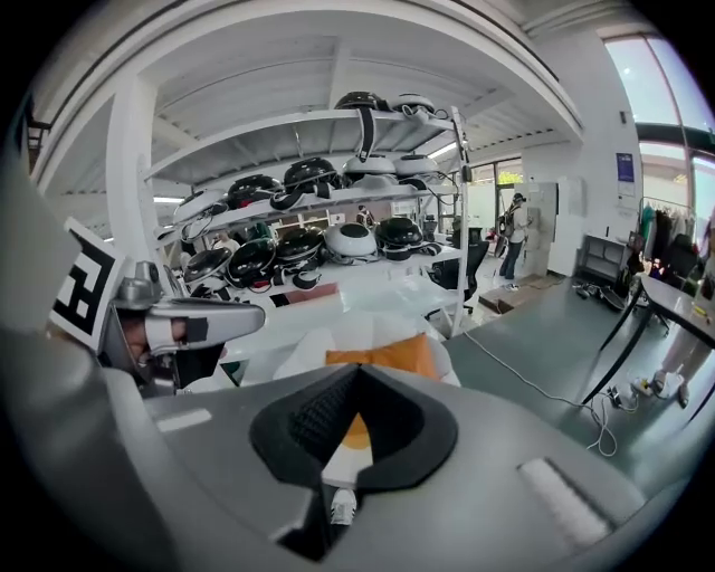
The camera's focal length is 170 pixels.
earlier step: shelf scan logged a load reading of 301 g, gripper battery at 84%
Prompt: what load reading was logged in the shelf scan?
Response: 301 g

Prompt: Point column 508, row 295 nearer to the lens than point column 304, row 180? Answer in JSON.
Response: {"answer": false}

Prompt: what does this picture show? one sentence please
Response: a fisheye view of a bright indoor workspace, with a white shelving rack full of rounded black and white devices and part of a gripper in the foreground.

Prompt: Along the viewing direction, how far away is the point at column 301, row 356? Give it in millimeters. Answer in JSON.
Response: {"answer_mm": 792}

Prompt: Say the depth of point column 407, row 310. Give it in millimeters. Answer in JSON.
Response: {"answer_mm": 1152}

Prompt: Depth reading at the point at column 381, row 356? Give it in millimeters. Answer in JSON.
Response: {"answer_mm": 737}

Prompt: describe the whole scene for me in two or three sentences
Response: a wide fisheye view looks across a bright room with white walls and a grey-green floor. white shelves in the middle hold rows of rounded black and white devices with straps and cables, and a person stands in the background near some white cabinets. on the right there's a table, a rack of clothes and tall windows, while grey gripper parts and a black-and-white square marker show up close to the camera.

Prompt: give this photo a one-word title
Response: workshop

